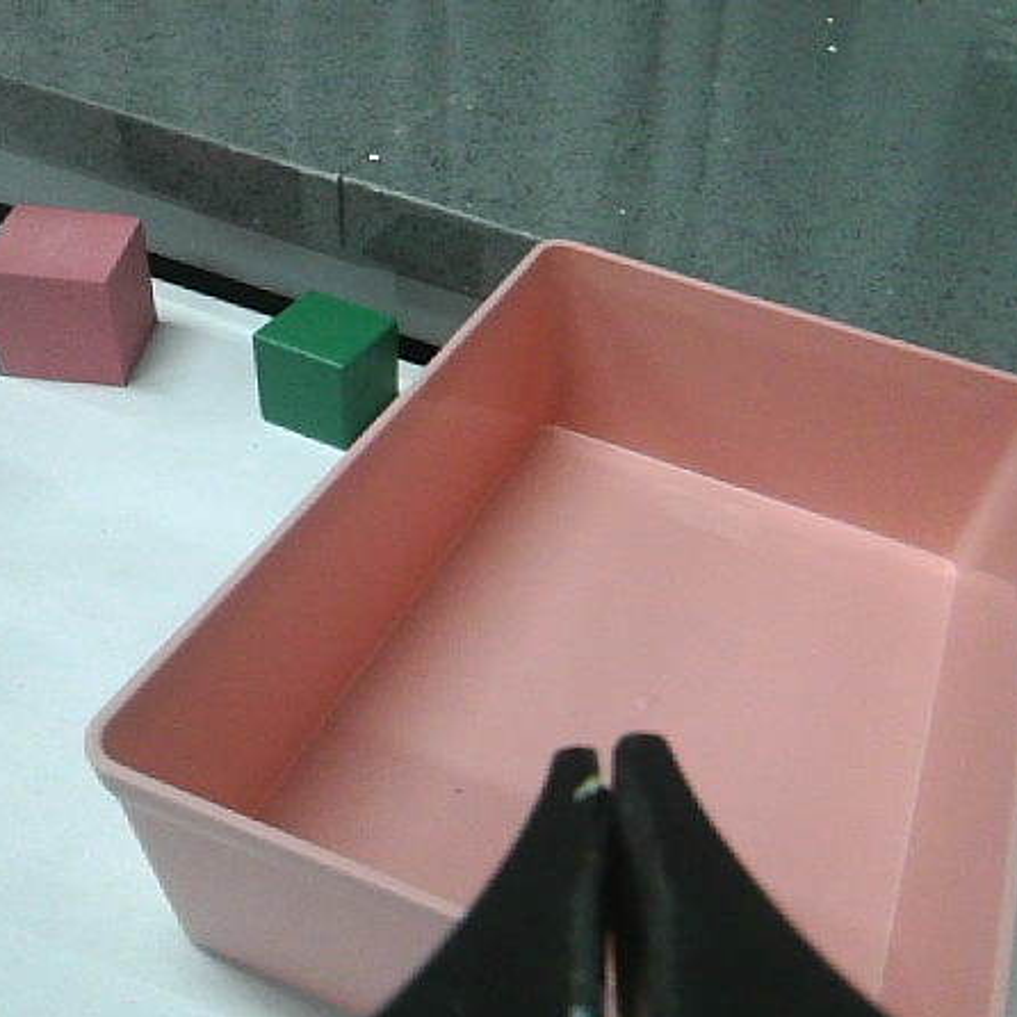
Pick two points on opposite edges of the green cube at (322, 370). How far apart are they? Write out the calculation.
Actual size ≈ 6.5 cm
Opposite edges: (302, 432), (345, 302)
Size in pixels = sqrt((345 - 302)^2 + (432 - 302)^2) = 137 px
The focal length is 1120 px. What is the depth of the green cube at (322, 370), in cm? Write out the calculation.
Distance from the camera = focal length * actual size / size in pixels = 1120 * 6.5 / 137 = 53.1 cm
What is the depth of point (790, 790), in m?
0.421
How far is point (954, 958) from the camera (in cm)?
31.4
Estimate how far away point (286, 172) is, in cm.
54.0
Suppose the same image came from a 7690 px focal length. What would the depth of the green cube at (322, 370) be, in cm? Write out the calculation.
Distance from the camera = focal length * actual size / size in pixels = 7690 * 6.5 / 137 = 364.9 cm
